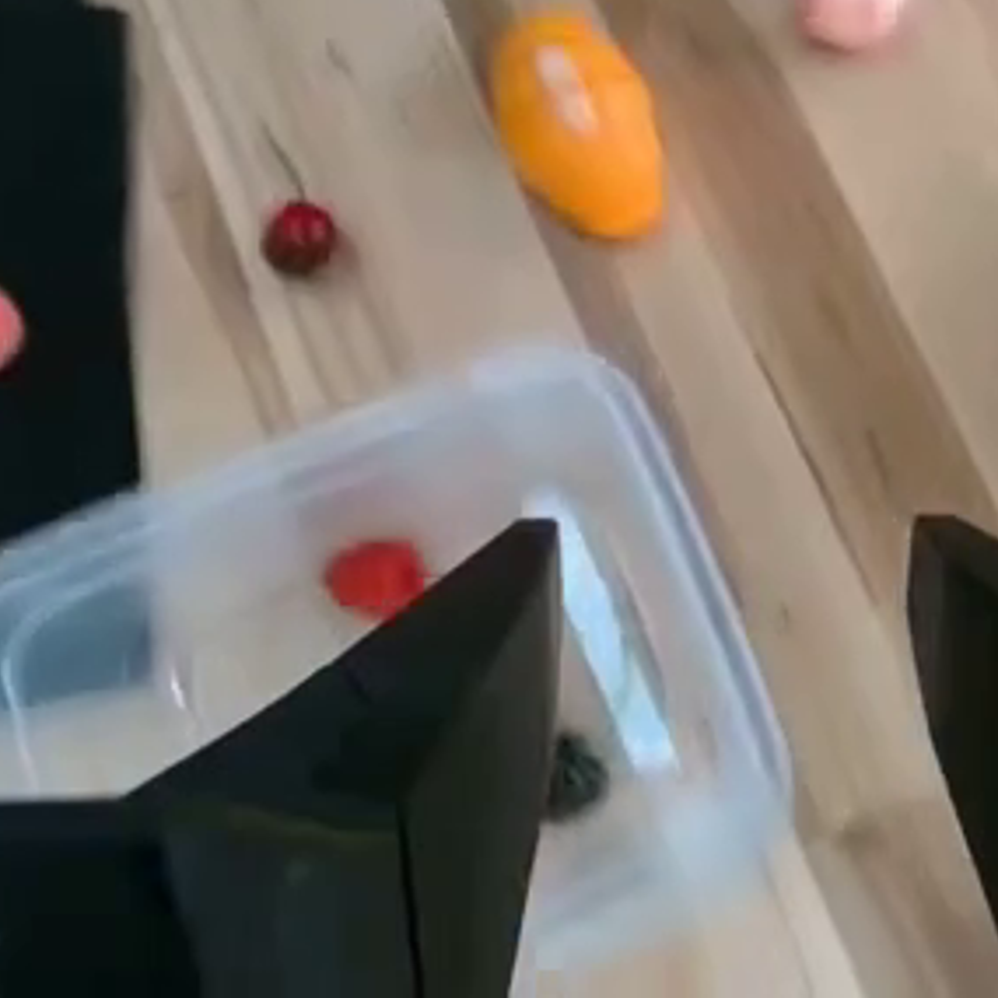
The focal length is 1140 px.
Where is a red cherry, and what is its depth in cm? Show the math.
Pixel: (376, 576)
Edges: (338, 602), (414, 552)
Size in pixels = sqrt((414 - 338)^2 + (602 - 552)^2) = 91 px
Real size ≈ 2.4 cm
Depth = focal length * real size / size in pixels = 1140 * 2.4 / 91 = 30.1 cm
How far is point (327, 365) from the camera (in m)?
0.344
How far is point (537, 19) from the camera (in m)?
0.334
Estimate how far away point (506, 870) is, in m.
0.082
